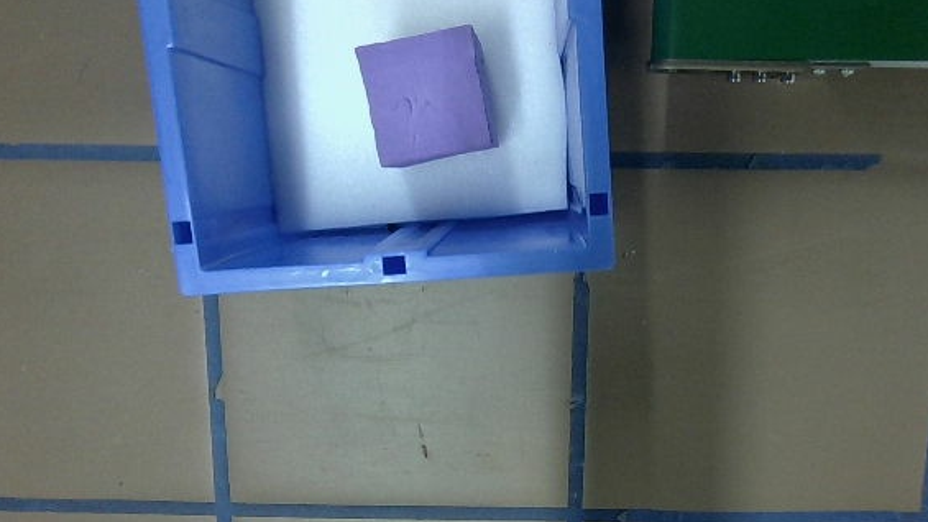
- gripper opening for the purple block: 6.4 cm.
